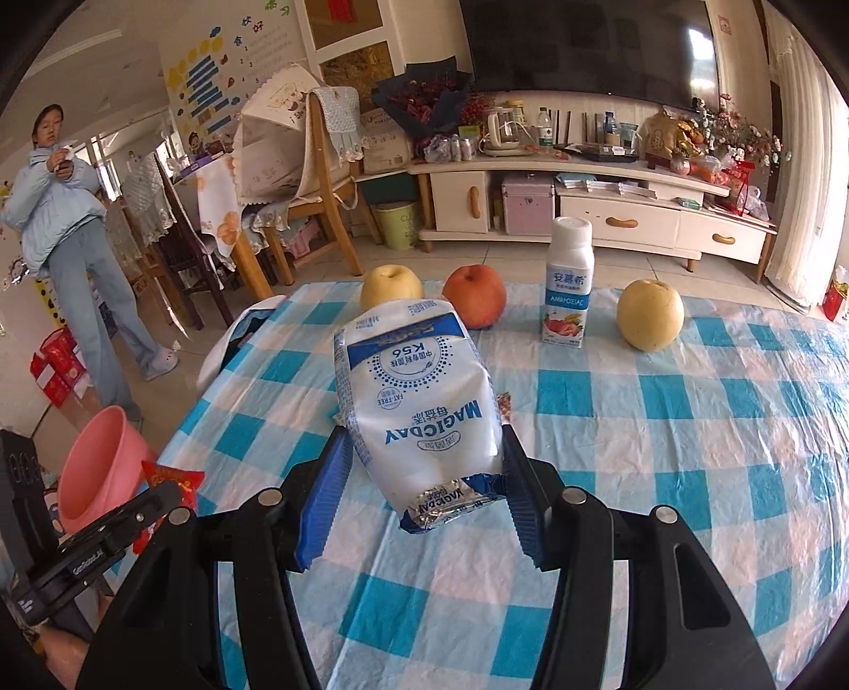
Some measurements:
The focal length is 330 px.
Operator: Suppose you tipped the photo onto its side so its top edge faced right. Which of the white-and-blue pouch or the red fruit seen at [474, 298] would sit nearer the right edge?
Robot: the red fruit
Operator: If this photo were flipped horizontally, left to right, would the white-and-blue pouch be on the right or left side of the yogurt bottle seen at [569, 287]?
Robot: right
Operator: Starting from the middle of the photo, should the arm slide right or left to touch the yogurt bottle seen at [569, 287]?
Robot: right
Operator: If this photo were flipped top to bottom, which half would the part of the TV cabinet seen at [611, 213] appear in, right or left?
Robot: right
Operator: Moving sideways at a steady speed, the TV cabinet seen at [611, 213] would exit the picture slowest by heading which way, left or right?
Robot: left
